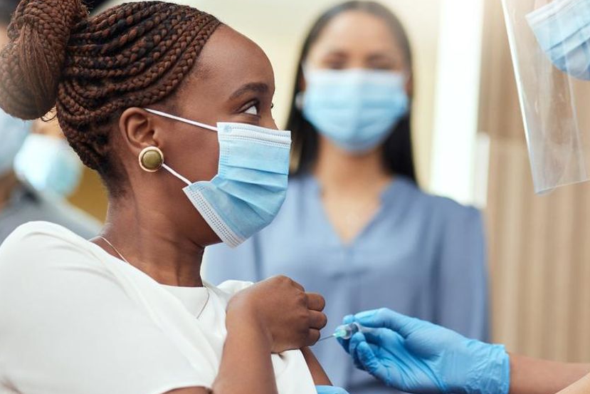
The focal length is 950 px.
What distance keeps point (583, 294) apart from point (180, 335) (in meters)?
2.58

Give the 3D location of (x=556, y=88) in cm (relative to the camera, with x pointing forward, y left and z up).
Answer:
(158, -43, 18)

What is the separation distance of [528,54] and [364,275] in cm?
82

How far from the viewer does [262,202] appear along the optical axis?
1304mm

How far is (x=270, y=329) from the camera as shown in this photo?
1.19 m

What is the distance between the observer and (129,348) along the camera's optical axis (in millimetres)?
1015

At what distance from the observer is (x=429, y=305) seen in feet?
7.41

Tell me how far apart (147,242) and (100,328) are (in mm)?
242

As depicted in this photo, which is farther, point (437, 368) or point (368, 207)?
point (368, 207)

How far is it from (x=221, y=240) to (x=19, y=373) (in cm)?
36

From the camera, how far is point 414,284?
225 cm

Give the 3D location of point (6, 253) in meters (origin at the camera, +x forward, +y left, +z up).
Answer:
(1.08, 0.33, -0.06)

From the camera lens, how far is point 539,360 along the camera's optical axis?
1713 mm

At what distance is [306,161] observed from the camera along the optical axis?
2546mm

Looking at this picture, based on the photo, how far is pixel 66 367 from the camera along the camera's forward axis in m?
1.01

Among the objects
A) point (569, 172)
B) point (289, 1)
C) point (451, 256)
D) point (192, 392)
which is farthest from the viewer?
point (289, 1)

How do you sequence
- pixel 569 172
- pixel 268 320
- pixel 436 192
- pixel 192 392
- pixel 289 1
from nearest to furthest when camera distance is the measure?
pixel 192 392
pixel 268 320
pixel 569 172
pixel 436 192
pixel 289 1

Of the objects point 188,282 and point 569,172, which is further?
point 569,172

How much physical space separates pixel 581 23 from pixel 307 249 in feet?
3.11

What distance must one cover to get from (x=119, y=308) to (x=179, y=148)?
10.7 inches

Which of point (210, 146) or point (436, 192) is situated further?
point (436, 192)

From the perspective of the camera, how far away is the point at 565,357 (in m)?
3.39

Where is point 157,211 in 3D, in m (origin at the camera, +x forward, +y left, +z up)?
(1.26, 0.18, -0.02)
